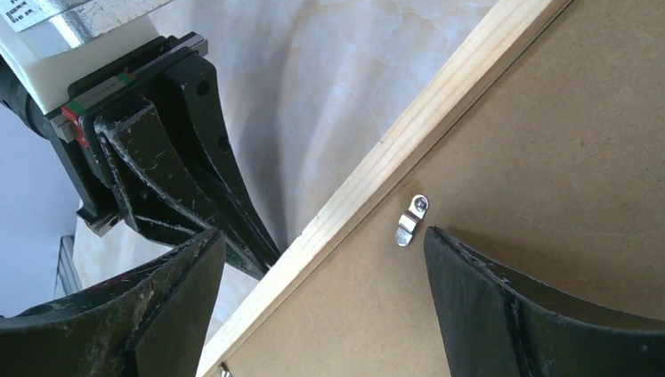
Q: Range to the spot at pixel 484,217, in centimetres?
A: 14.5
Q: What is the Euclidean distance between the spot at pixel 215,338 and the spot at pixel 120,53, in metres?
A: 0.188
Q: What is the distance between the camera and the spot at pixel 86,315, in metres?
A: 0.069
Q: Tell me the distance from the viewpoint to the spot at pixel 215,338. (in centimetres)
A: 26.3
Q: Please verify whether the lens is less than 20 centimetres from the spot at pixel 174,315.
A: Yes
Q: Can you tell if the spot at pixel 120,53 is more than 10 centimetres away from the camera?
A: Yes
